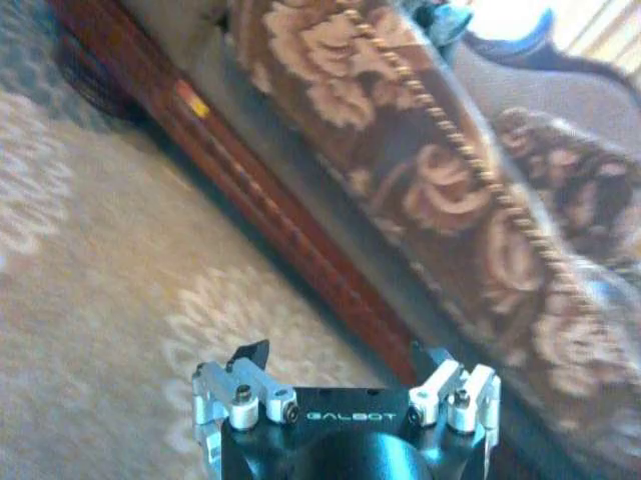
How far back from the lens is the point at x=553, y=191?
117.4 cm
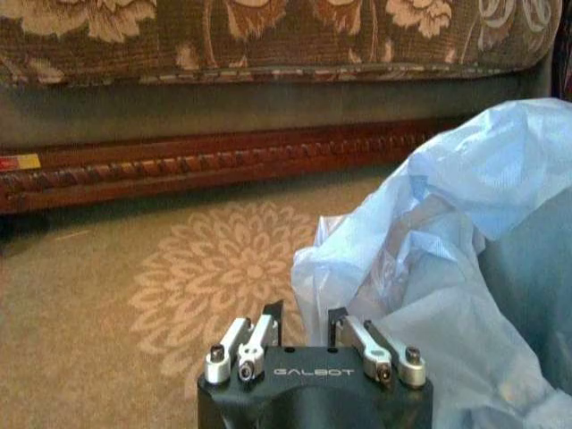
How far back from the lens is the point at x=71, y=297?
49.7 cm
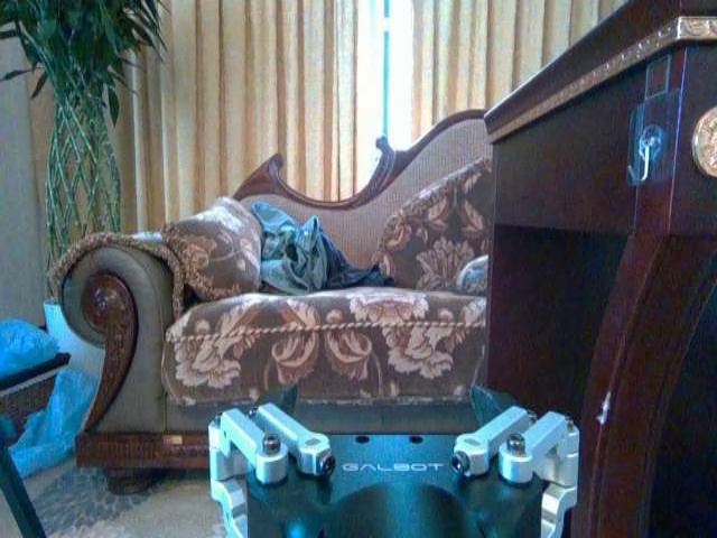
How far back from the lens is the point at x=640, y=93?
36.3 cm
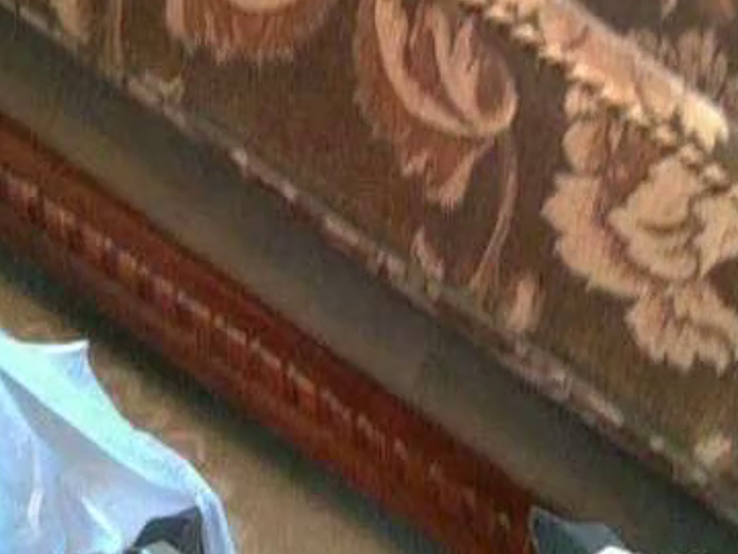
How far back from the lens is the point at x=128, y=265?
62.9 cm
